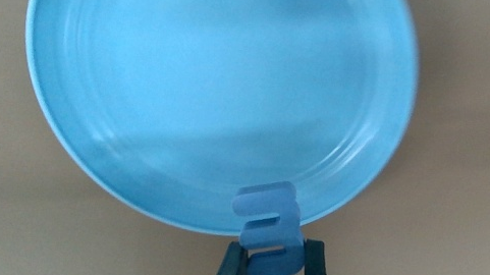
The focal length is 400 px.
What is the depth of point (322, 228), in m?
0.274
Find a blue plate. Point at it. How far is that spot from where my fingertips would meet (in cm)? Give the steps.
Where the fingertips would meet: at (274, 264), depth ≈ 16.4 cm
Blue plate: at (153, 70), depth ≈ 21.7 cm
Ahead = object depth - fingertip depth = 21.7 - 16.4 = 5.3 cm
Right of the fingertips ≈ -7.0 cm
Down from the fingertips ≈ -8.7 cm
Distance = √(ahead² + right² + down²) = √(5.3² + (-7.0)² + (-8.7)²) = 12.4 cm
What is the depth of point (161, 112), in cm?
22.7
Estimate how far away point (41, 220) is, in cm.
27.1
